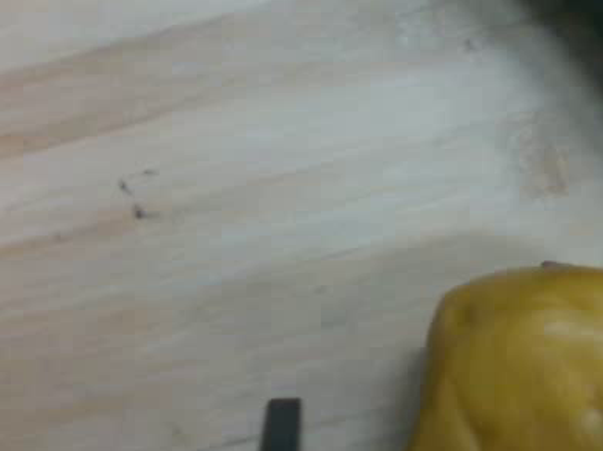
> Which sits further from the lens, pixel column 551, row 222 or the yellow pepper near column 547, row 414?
Pixel column 551, row 222, it's more distant.
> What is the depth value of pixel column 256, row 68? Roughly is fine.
It's about 25 cm away.
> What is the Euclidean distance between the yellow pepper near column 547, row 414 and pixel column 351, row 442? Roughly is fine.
My estimate is 6 cm.
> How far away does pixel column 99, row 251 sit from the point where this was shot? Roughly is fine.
Looks like 24 cm.
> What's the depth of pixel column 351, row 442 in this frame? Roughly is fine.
Roughly 22 cm from the viewpoint.
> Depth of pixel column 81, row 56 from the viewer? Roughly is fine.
Its depth is about 25 cm.
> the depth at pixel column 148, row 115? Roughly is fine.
The depth is 25 cm.
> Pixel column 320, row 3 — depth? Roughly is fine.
Maybe 25 cm.
